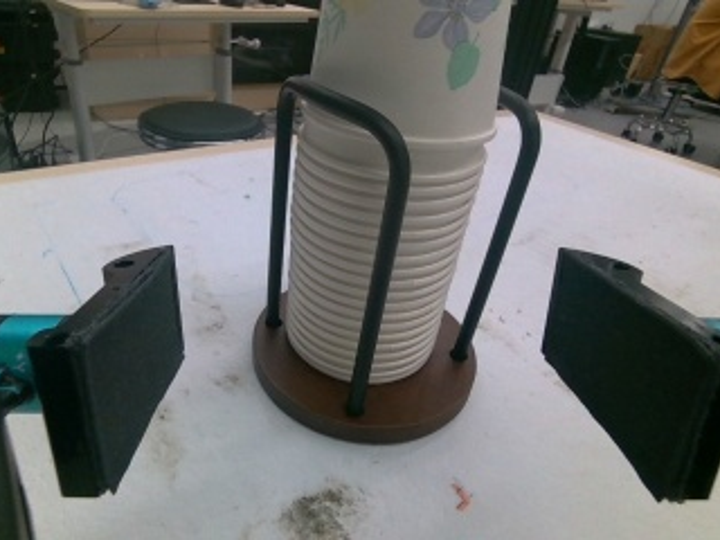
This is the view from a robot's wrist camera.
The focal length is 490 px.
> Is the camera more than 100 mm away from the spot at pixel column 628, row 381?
No.
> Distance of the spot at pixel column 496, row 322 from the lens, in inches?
About 11.4 in.
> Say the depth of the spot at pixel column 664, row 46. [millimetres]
About 4376 mm.
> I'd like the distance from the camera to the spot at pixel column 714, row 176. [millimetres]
About 634 mm.
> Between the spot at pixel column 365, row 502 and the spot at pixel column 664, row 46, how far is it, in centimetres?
About 532.1 cm.
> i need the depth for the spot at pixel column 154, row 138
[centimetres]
About 110.8 cm.
